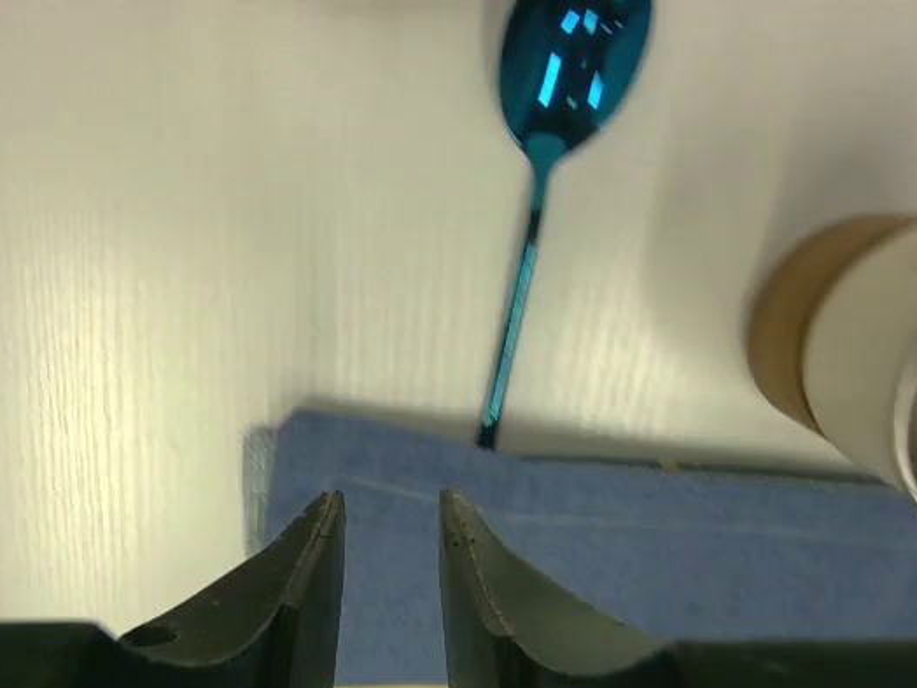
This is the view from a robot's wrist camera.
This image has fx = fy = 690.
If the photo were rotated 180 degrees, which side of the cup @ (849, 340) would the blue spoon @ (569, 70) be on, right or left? right
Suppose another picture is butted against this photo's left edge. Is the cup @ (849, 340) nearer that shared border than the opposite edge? no
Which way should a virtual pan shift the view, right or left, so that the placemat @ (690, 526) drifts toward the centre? right
